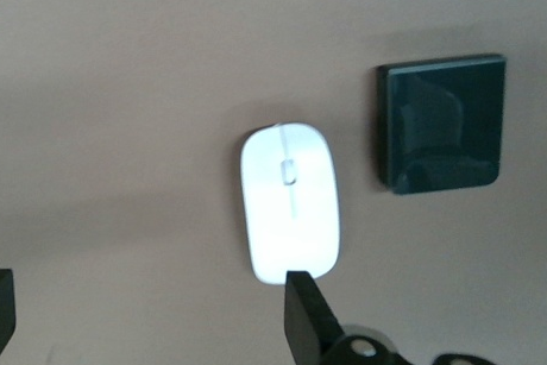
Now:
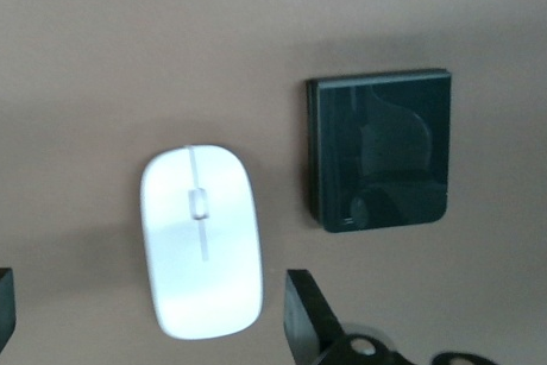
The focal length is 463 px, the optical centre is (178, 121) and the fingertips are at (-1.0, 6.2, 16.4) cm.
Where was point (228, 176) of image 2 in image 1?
[313, 149]
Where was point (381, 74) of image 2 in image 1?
[443, 60]
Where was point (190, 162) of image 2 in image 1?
[281, 138]
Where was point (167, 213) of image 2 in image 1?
[262, 180]
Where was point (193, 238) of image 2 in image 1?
[284, 200]
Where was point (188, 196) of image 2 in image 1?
[280, 166]
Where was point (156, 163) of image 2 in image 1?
[252, 139]
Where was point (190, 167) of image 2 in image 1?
[281, 142]
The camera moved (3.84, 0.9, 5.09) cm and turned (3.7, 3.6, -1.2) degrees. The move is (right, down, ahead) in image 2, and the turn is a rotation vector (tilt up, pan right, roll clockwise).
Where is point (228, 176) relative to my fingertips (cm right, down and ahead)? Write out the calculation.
Same point in image 1: (313, 149)
Lens distortion: small
Corrected for the turn = (313, 149) rotated by (-3.7, -3.6, 1.2) degrees = (282, 181)
Shift in x = 282 - 228 = 54 px
Pixels from centre = 282 - 178 = 104 px
Depth = (focal length · move right - pixels from centre · move ahead) / shift = (463 · 3.84 - 104 · 5.09) / 54 = (1777.92 - 529.36) / 54 = 1248.56 / 54 = 23.1 cm
Right of the camera = (x - centre x) · depth / focal length = (228 - 178) · 23.1 / 463 = 2.5 cm
Down from the camera = (y - centre y) · depth / focal length = (176 - 121) · 23.1 / 463 = 2.7 cm
Offset = (right, down, depth) - fingertips = (2.5, 2.7, 23.1) - (-1.0, 6.2, 16.4) = (3.5, -3.5, 6.7) cm
Between the fingers? no
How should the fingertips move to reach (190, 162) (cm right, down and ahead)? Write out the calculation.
Same point in image 1: (281, 138)
Lens distortion: small
Corrected for the turn = (281, 138) rotated by (-3.7, -3.6, 1.2) degrees = (251, 170)
Shift in x = 251 - 190 = 61 px
Pixels from centre = 251 - 178 = 73 px
Depth = (focal length · move right - pixels from centre · move ahead) / shift = (463 · 3.84 - 73 · 5.09) / 61 = (1777.92 - 371.57) / 61 = 1406.35 / 61 = 23.1 cm
Right of the camera = (x - centre x) · depth / focal length = (190 - 178) · 23.1 / 463 = 0.6 cm
Down from the camera = (y - centre y) · depth / focal length = (162 - 121) · 23.1 / 463 = 2.0 cm
Offset = (right, down, depth) - fingertips = (0.6, 2.0, 23.1) - (-1.0, 6.2, 16.4) = (1.6, -4.2, 6.7) cm
Between the fingers? no
